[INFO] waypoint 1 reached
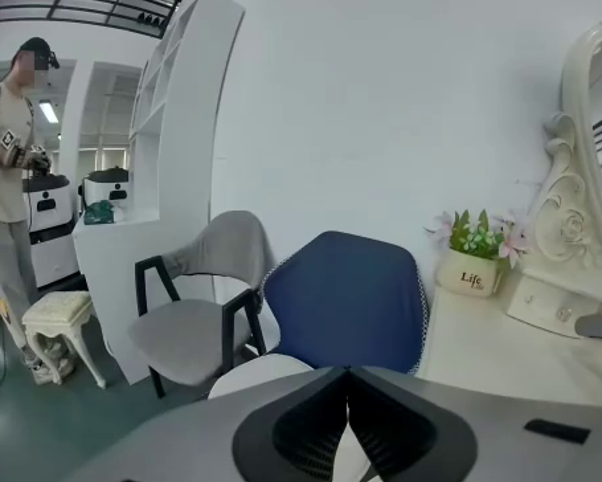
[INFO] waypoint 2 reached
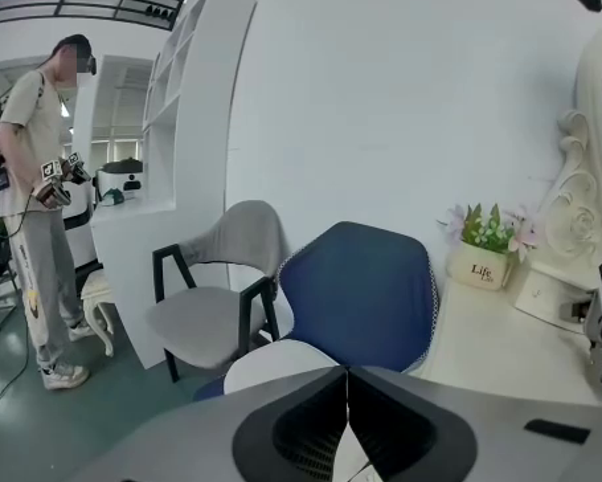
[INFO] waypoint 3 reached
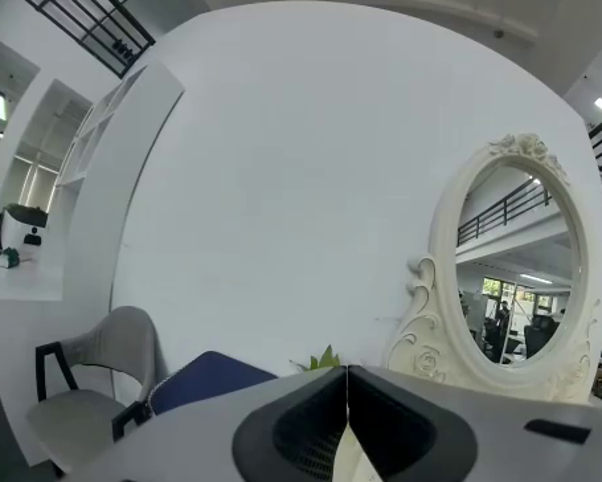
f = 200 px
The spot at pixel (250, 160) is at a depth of 65.4 cm.
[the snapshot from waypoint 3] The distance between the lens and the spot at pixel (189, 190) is 72.4 cm.
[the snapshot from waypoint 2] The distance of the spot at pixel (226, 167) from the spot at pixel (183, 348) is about 82.0 cm.
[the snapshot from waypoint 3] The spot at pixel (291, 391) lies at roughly 7.2 cm from the camera.
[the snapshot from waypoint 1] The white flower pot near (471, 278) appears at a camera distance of 27.4 cm.
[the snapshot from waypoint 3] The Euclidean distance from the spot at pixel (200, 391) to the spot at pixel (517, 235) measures 95.9 cm.
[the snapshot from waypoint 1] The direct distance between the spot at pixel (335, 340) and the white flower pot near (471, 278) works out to 35.4 cm.
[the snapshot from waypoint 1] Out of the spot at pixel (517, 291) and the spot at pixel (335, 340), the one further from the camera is the spot at pixel (335, 340).
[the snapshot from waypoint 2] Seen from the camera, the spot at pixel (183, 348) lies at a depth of 52.6 cm.
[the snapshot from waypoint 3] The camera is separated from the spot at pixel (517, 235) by 33.7 cm.
